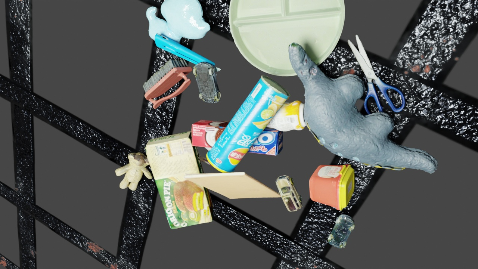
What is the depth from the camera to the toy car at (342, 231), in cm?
80.6
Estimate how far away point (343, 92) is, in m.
0.621
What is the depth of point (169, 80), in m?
0.795
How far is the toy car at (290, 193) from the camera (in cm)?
82.4
